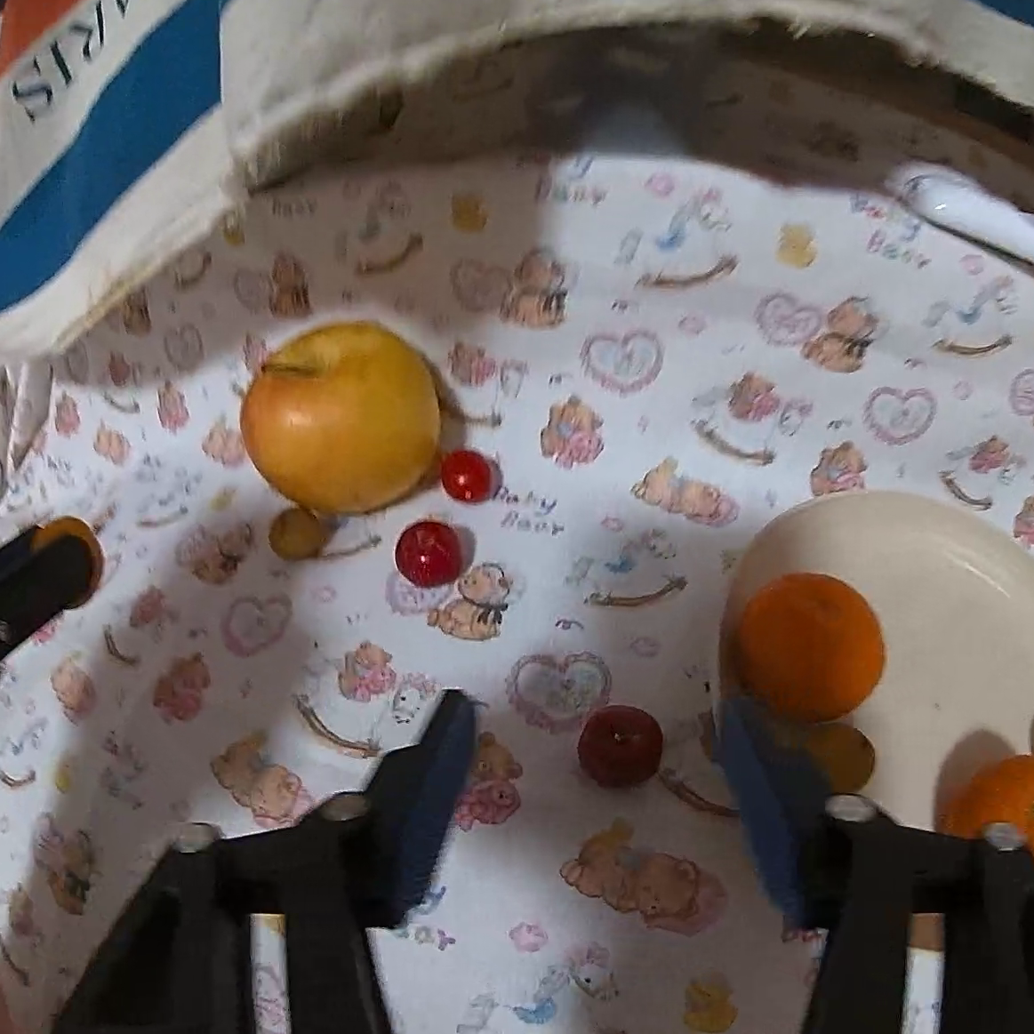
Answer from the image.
**Question:** Lit by the same flash from equal distance, which of the apple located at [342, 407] or the small dark red fruit located at [620, 748] would block more of the light? Answer in JSON.
**Answer:** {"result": "the apple"}

**Question:** To crop away whatever lies beyond the small dark red fruit located at [620, 748], on the side opposite the apple, which edge of the image would you trim, left or right? Answer in JSON.
**Answer:** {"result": "right"}

**Question:** Would it be a mistake to say the small dark red fruit located at [620, 748] is bigger than the apple? Answer in JSON.
**Answer:** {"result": "yes"}

**Question:** If the photo were cut along a vertical line running between the small dark red fruit located at [620, 748] and the apple, which piece would hold the apple, the right or left one? Answer in JSON.
**Answer:** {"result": "left"}

**Question:** Printing this photo line by line beginning at the top, would the apple start printing earlier than the small dark red fruit located at [620, 748]? Answer in JSON.
**Answer:** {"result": "yes"}

**Question:** Would tapping the cream plate located at [995, 656] from the left move it closer to the middle of the image? Answer in JSON.
**Answer:** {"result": "no"}

